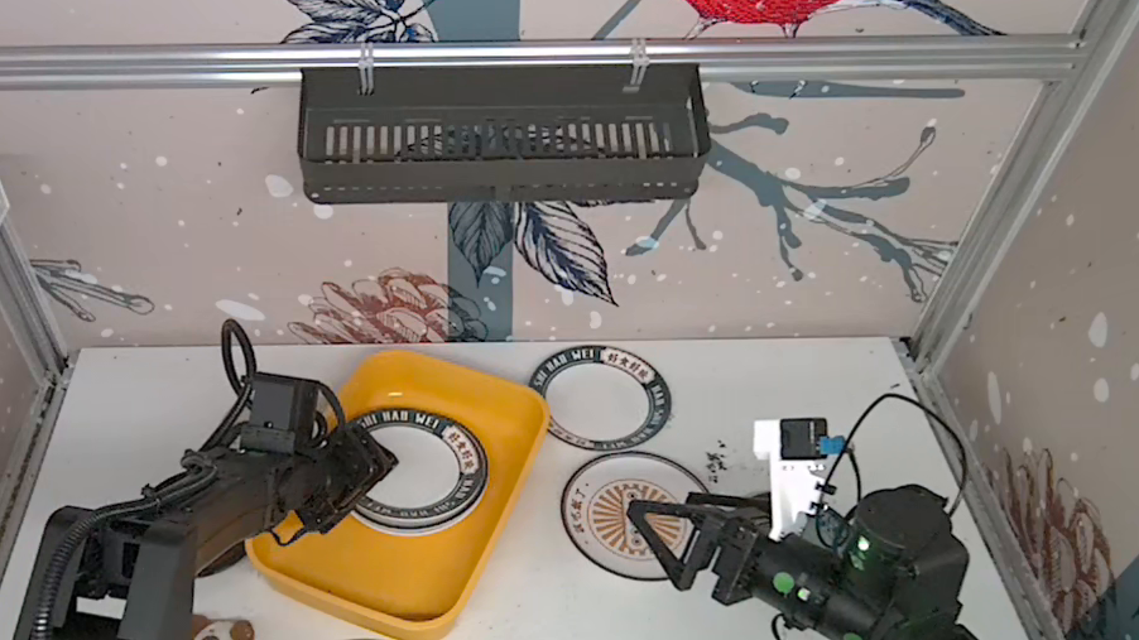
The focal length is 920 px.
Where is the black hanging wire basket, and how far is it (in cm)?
(635, 130), 95.4 cm
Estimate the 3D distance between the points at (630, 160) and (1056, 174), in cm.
49.8
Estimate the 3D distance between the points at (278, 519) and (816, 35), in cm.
73.5
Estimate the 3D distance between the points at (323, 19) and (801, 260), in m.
0.658
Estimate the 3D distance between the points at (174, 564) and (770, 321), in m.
0.943
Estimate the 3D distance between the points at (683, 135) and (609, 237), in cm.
22.5
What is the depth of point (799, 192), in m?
1.095
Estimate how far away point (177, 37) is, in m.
0.951
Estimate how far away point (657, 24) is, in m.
0.945
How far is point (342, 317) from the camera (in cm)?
123.1
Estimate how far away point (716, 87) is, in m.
0.998
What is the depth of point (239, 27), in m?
0.941
